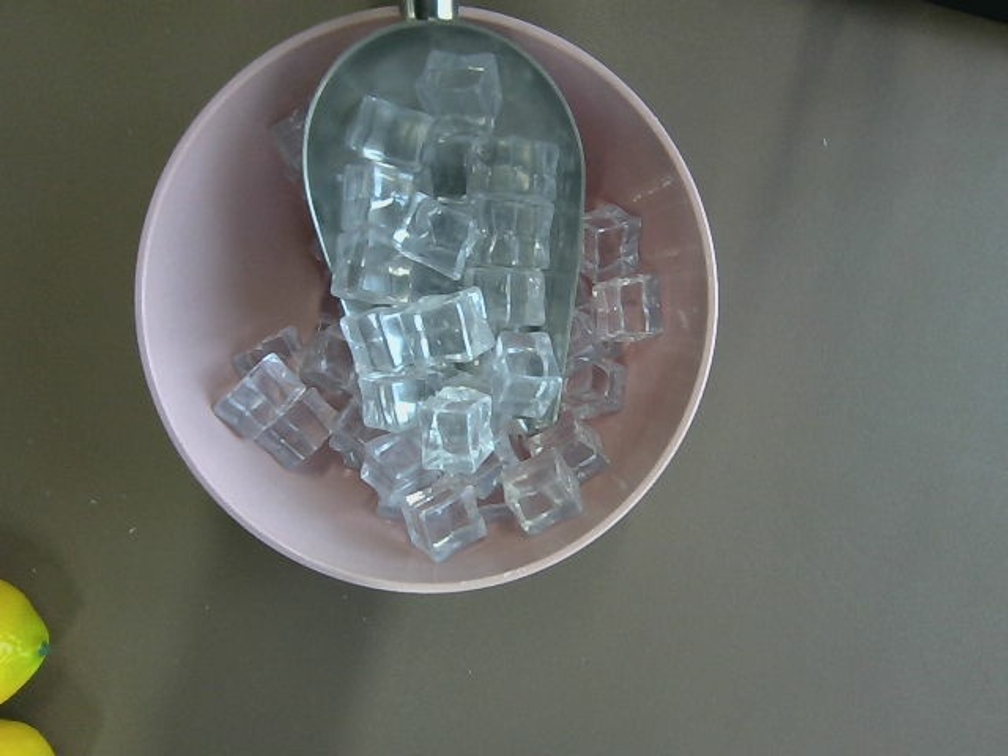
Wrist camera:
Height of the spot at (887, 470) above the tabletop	0.0 centimetres
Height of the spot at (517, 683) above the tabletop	0.0 centimetres
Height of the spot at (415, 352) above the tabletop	8.8 centimetres
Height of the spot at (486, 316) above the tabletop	9.0 centimetres
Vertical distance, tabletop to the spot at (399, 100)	9.0 centimetres
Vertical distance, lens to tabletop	34.6 centimetres
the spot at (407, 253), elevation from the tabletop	8.8 centimetres
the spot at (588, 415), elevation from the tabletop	4.6 centimetres
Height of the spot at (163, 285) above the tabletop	8.8 centimetres
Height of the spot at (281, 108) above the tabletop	7.5 centimetres
